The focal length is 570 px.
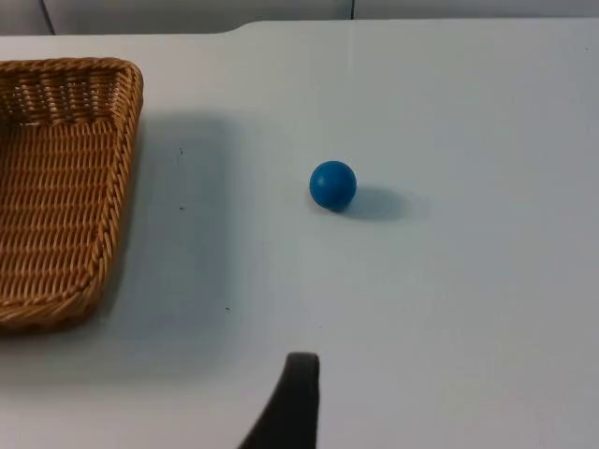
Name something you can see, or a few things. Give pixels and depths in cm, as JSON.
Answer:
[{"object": "ball", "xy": [332, 184], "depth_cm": 47.5}]

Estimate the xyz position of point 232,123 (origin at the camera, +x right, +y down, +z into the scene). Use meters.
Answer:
(-0.066, -0.119, 0.574)

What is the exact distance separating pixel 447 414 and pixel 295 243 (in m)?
0.179

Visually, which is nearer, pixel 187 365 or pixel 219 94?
pixel 187 365

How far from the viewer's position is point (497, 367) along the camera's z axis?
0.408 meters

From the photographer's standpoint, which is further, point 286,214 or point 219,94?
point 219,94

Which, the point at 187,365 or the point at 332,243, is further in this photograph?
the point at 332,243

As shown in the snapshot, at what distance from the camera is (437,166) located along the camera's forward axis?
0.539 meters

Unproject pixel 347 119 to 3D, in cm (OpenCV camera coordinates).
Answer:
(5.0, -12.4, 58.1)

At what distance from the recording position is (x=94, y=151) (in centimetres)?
53.1

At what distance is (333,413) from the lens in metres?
0.384

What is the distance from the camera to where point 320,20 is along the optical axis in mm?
757

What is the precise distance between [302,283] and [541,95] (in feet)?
1.164

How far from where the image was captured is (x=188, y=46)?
657 mm

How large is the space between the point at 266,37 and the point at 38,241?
0.360 m

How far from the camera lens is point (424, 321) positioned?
16.99 inches

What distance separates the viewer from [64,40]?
658 mm

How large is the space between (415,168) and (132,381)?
1.024 feet
